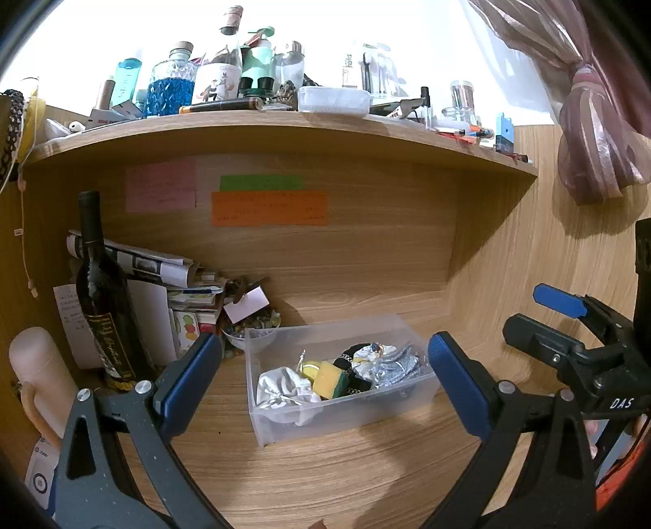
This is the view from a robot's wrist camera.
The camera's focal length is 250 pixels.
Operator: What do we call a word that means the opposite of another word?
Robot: A word with the opposite meaning is called an antonym.
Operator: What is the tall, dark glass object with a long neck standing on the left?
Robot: It is a wine bottle.
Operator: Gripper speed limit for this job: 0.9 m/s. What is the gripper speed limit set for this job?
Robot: The gripper speed limit is 0.9 m/s.
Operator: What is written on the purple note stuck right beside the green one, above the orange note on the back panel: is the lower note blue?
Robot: No, the lower note is orange.
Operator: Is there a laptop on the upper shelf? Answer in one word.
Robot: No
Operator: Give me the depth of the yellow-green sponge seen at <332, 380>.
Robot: 0.249 meters
